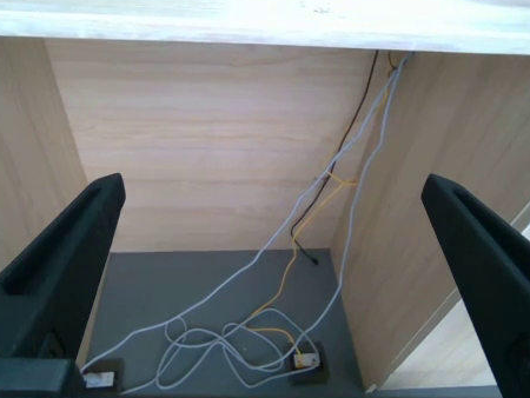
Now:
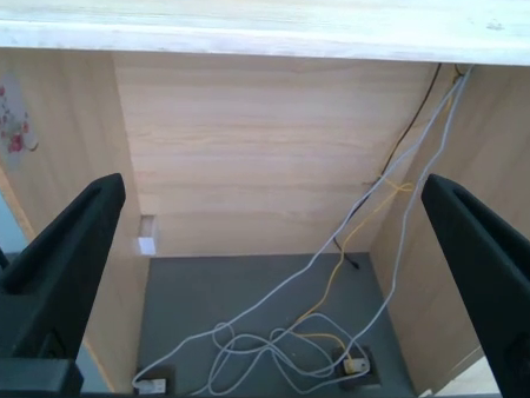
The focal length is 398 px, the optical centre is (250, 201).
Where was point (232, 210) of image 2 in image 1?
[185, 204]
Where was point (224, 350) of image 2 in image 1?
[174, 344]
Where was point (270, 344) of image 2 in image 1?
[221, 338]
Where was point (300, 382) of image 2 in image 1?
[249, 376]
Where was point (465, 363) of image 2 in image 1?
[401, 356]
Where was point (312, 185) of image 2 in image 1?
[263, 180]
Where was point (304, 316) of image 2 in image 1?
[258, 311]
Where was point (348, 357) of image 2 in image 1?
[296, 351]
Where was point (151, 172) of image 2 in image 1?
[99, 165]
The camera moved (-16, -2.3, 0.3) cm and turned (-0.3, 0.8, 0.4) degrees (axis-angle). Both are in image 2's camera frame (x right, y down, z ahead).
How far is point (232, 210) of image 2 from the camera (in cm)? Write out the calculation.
Match in image 1: (185, 204)
Lens distortion: small
Without the rotation = (185, 204) rotated by (0.3, -0.8, -0.4) degrees = (179, 202)
Disparity in x = 179 - 232 = -53 px
Pixels from centre = 179 - 250 = -71 px
Depth = (focal length * move right - pixels from centre * move ahead) / disparity = (398 * (-16) - (-71) * 0.3) / (-53) = (-6368 - (-21.3)) / (-53) = -6346.7 / (-53) = 119.7 cm
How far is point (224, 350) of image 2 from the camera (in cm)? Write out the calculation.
Match in image 1: (174, 344)
Lens distortion: small
Without the rotation = (174, 344) rotated by (0.3, -0.8, -0.4) degrees = (169, 343)
Disparity in x = 169 - 224 = -55 px
Pixels from centre = 169 - 250 = -81 px
Depth = (focal length * move right - pixels from centre * move ahead) / disparity = (398 * (-16) - (-81) * 0.3) / (-55) = (-6368 - (-24.3)) / (-55) = -6343.7 / (-55) = 115.3 cm
